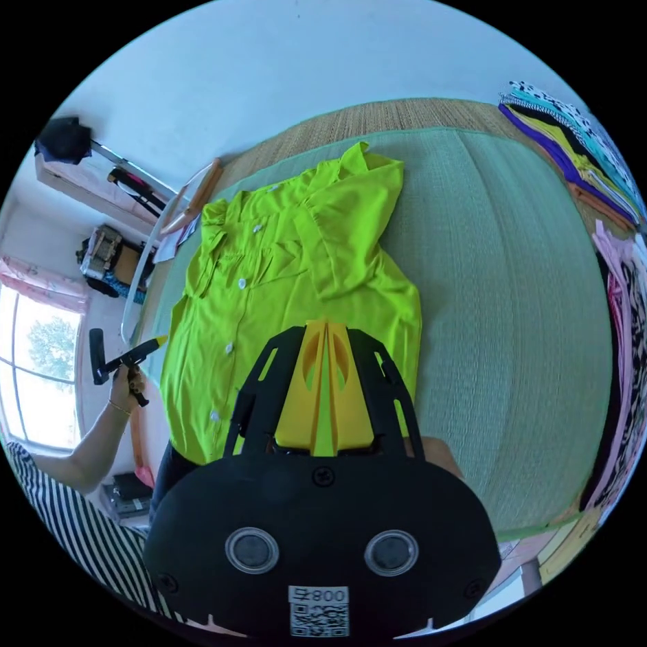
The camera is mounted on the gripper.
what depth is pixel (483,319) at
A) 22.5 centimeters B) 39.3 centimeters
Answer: A)
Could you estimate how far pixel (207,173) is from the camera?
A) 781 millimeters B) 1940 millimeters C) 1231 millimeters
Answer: A)
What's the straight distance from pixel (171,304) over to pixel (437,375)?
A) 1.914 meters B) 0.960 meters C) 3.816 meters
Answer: B)
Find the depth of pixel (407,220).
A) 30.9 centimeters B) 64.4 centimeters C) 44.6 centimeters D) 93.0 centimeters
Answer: A)
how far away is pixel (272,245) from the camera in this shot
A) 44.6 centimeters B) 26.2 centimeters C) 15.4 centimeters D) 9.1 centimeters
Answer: A)
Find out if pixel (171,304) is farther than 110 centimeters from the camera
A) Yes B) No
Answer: B)
